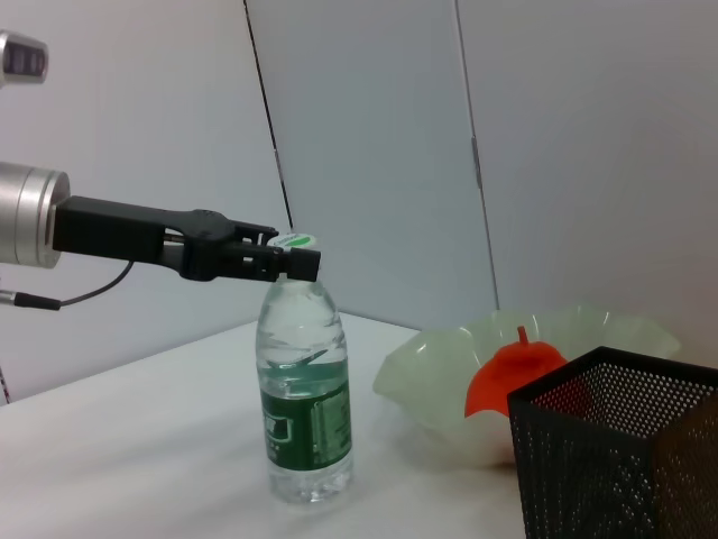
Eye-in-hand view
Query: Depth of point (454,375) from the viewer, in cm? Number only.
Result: 57.7
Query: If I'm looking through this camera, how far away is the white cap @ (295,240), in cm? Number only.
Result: 43.8
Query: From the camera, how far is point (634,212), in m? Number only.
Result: 0.506
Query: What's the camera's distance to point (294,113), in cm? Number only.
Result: 87.3
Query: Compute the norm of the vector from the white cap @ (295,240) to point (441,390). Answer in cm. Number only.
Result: 20.3
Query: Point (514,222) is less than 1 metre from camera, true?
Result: yes
